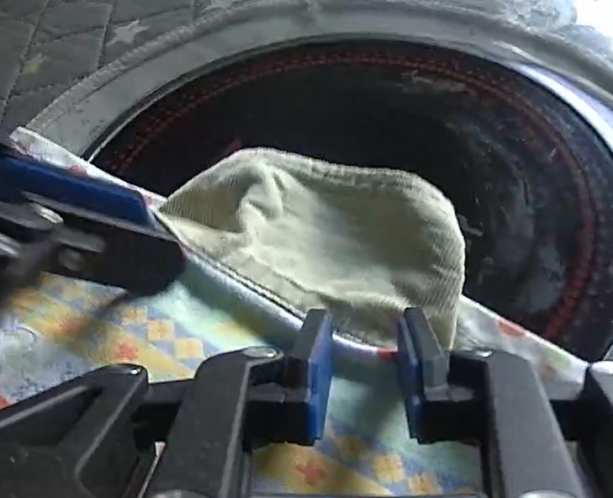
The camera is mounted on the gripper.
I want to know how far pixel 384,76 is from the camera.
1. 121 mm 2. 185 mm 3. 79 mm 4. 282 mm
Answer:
4
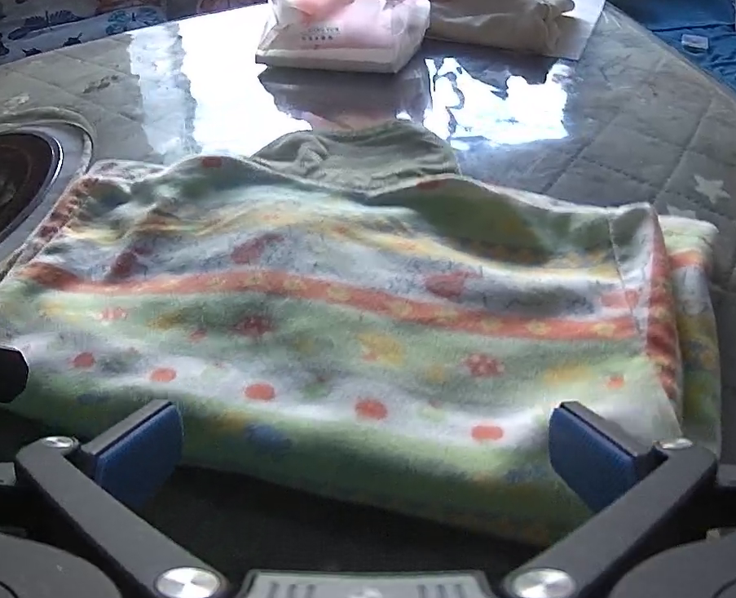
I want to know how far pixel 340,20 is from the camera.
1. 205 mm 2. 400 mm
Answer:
2
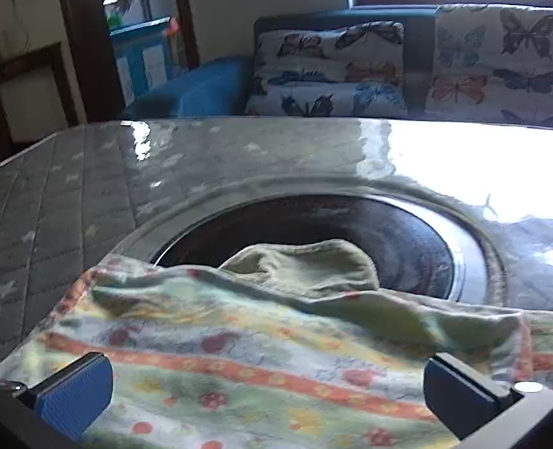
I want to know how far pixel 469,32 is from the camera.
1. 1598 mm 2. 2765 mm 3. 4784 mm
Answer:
1
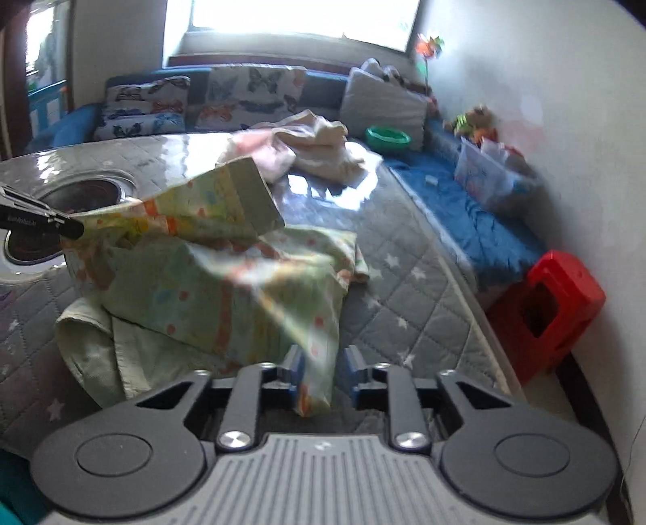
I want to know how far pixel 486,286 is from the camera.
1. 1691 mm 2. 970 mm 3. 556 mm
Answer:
2
